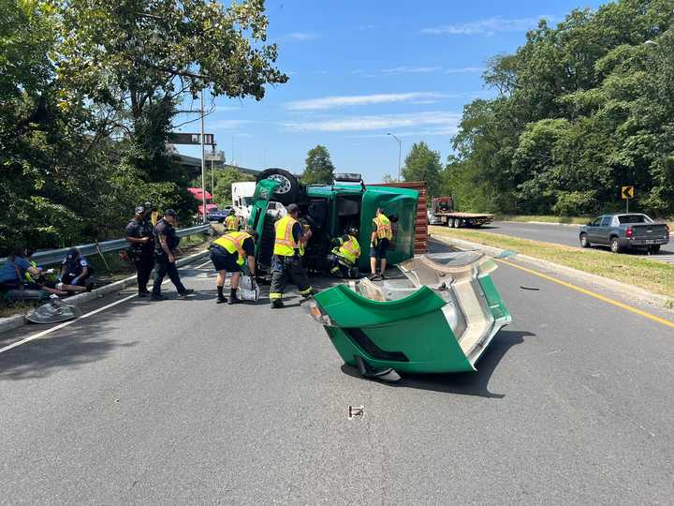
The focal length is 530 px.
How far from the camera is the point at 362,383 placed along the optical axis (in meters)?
5.01

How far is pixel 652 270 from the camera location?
12.5 m

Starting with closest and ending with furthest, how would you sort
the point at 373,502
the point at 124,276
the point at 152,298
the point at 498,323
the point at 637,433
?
the point at 373,502 → the point at 637,433 → the point at 498,323 → the point at 152,298 → the point at 124,276

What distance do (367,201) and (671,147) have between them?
100 feet

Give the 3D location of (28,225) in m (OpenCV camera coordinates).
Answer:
(-6.17, -0.55, 10.65)

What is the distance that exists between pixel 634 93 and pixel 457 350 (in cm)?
4158

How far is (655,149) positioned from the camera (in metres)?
35.2

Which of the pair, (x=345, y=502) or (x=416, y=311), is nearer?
(x=345, y=502)

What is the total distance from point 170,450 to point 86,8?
45.4ft

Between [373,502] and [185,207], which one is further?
[185,207]

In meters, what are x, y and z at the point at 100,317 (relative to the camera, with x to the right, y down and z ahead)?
(-3.81, 1.03, 8.59)

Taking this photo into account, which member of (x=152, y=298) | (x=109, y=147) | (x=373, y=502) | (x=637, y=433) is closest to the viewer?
(x=373, y=502)

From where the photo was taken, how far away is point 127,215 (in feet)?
54.1

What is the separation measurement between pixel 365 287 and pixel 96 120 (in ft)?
44.0

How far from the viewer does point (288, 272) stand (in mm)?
9133

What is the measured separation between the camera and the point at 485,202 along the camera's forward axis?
6250 cm

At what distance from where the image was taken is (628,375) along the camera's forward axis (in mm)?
5117

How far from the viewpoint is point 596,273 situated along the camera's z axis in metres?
11.6

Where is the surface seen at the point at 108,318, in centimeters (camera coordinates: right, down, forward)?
(-365, 104, 850)

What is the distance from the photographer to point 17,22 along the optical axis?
11562mm

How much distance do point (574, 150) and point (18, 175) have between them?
43049mm

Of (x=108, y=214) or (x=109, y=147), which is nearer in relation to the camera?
(x=108, y=214)

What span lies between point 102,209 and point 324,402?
11.8 meters
